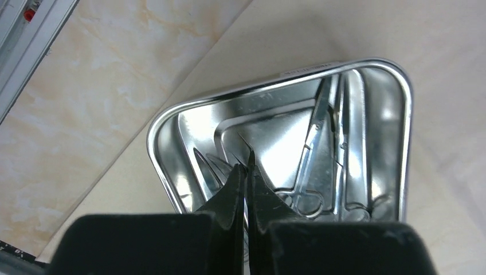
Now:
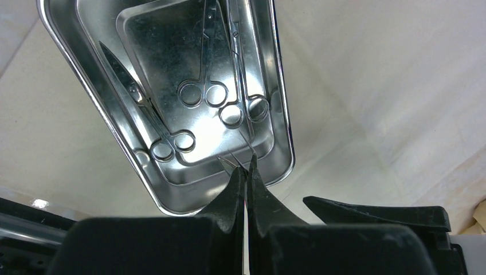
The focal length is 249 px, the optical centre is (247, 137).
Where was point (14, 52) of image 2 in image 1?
[117, 159]
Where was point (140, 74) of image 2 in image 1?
hidden
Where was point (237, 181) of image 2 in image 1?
on the gripper
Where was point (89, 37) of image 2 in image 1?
[186, 147]
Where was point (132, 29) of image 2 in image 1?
[229, 140]
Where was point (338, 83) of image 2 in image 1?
[465, 196]
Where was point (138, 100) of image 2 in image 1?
hidden
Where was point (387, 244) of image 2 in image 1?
on the gripper
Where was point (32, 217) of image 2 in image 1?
out of view
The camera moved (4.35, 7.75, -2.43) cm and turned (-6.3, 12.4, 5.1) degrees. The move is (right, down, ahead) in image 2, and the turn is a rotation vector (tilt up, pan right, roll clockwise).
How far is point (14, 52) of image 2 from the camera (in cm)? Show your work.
In image 1: (117, 159)
Lens distortion: small
Without the rotation = (117, 159) rotated by (6.3, -12.4, -5.1) degrees = (41, 149)
Disparity in y = 149 − 52 = 97 px
Pixels from centre = 149 − 137 = 12 px
Depth = (focal length × move down − pixels from centre × move ahead) / disparity = (249 × 7.75 − 12 × (-2.43)) / 97 = (1929.75 − (-29.16)) / 97 = 1958.91 / 97 = 20.2 cm
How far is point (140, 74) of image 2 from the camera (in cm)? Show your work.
In image 1: hidden, so can't triangulate
Depth ≈ 23.3 cm
